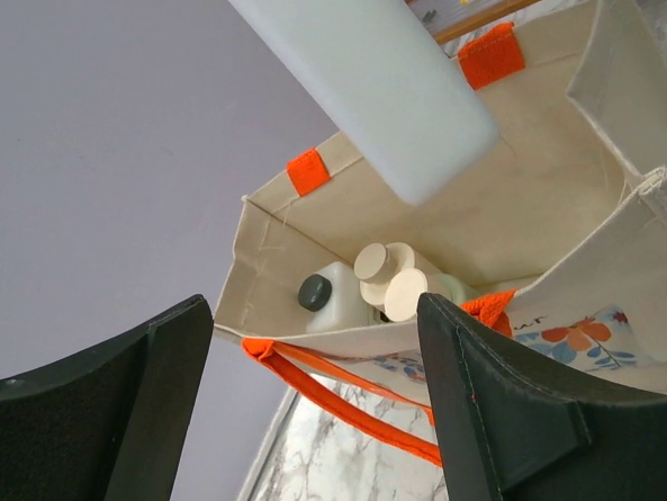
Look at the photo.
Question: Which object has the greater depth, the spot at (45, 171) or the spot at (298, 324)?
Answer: Comparing the spot at (45, 171) with the spot at (298, 324), the object at greater depth is the spot at (45, 171).

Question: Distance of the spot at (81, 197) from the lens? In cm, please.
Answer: The range from the camera to the spot at (81, 197) is 52.5 cm.

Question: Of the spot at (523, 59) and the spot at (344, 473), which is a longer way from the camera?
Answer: Between the spot at (523, 59) and the spot at (344, 473), the greater distance from the camera belongs to the spot at (344, 473).

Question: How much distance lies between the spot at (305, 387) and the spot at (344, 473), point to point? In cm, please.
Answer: The real-world distance between the spot at (305, 387) and the spot at (344, 473) is approximately 27.9 cm.

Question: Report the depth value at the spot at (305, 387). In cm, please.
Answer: The distance between the camera and the spot at (305, 387) comes out to 31.9 cm.

